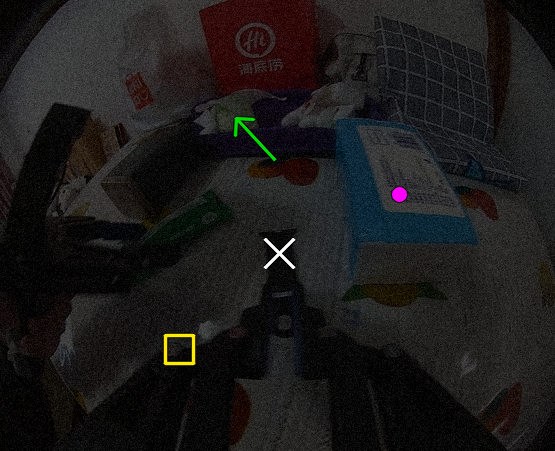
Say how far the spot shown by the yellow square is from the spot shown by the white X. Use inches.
4.5
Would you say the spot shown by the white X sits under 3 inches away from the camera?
no
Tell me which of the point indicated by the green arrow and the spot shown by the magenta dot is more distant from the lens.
point indicated by the green arrow
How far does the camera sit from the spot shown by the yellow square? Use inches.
2.5
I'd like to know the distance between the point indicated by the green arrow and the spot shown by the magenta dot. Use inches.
10.1
